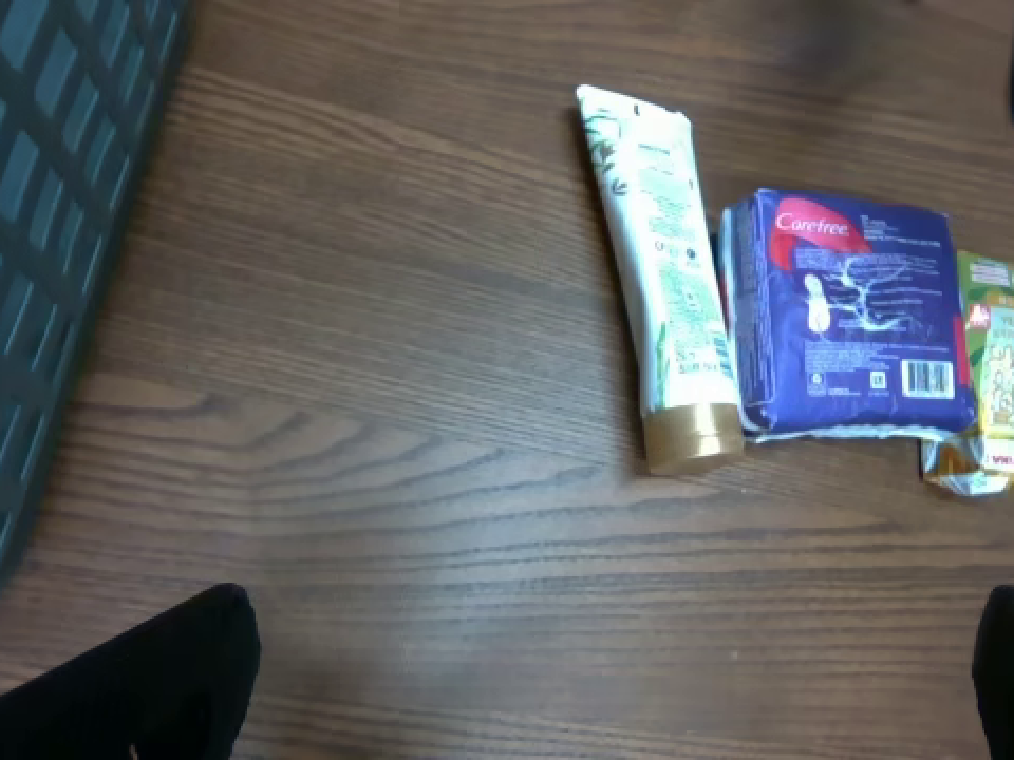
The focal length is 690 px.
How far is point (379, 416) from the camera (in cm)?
32.9
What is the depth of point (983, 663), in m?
0.088
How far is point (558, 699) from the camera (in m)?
0.319
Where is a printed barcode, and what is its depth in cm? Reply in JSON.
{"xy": [928, 376], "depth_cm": 35.0}
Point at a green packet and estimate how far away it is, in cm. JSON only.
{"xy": [985, 463], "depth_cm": 37.0}
